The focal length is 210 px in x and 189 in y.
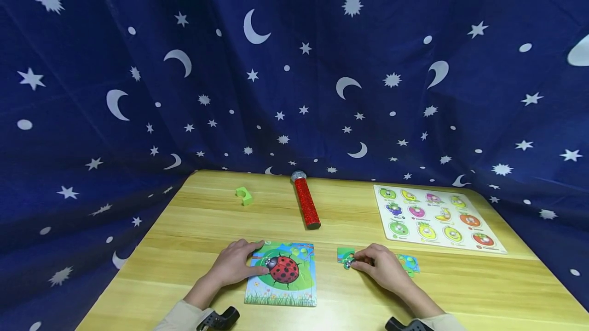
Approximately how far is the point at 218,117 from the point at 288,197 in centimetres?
34.3

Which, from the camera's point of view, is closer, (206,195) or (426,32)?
(426,32)

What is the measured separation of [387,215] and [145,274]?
63.3 cm

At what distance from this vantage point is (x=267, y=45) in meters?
0.479

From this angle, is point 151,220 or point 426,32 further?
point 151,220

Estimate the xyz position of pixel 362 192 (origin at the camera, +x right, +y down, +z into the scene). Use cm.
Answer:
(24.1, 9.7, 70.1)

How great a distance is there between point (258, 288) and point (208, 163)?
46.5cm

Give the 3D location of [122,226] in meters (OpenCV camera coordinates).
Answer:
(-0.371, 0.150, 0.469)

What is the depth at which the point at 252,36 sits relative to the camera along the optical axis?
45.3 cm

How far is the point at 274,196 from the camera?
682mm

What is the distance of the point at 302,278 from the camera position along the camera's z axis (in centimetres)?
47.3

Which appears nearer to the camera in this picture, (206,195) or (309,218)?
(309,218)

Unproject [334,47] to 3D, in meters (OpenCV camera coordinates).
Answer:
(0.095, -0.281, 0.452)

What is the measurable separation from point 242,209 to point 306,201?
19.1 centimetres

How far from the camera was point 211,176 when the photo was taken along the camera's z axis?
2.464 ft

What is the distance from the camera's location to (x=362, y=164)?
0.702 m

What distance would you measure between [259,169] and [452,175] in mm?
635

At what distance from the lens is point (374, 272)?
44.4 centimetres

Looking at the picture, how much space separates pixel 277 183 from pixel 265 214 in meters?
0.148

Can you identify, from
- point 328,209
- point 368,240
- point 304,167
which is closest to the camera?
point 368,240

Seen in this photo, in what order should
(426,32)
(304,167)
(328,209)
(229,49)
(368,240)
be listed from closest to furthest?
(426,32)
(229,49)
(368,240)
(328,209)
(304,167)

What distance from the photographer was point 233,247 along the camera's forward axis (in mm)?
475

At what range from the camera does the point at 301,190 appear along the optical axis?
2.138ft
